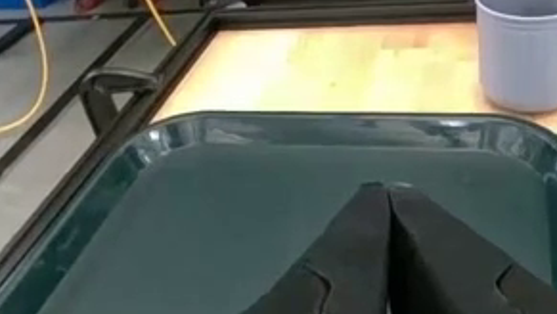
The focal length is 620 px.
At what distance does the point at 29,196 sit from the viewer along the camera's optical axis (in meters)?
1.953

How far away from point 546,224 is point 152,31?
98.98 inches

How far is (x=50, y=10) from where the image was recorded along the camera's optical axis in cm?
302.2

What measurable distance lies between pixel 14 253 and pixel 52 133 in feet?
6.209

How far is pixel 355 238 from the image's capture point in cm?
8.3

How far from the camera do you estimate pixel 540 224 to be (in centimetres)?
38.7

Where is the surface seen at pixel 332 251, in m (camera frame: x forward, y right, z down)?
(0.079, 0.007, 0.012)

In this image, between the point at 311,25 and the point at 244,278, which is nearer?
the point at 244,278

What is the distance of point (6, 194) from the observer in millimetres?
1987

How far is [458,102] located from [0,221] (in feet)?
5.540

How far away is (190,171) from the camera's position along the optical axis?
499 millimetres

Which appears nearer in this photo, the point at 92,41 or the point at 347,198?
the point at 347,198

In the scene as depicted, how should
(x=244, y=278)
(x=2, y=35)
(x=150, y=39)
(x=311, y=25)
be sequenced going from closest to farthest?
1. (x=244, y=278)
2. (x=311, y=25)
3. (x=150, y=39)
4. (x=2, y=35)

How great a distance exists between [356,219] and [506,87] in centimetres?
42.2

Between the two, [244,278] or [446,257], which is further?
[244,278]

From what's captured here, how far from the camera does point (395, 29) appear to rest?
0.638m

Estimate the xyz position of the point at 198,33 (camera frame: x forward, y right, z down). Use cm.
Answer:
(68.9, -8.8, -13.8)

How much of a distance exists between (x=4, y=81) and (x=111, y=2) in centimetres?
67.5

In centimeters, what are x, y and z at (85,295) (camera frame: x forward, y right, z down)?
(42.1, -12.5, 8.9)

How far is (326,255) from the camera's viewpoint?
0.259ft

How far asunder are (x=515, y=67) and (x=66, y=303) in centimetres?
35.9

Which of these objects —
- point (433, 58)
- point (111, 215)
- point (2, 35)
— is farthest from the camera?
point (2, 35)

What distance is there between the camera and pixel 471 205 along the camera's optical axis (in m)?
0.411
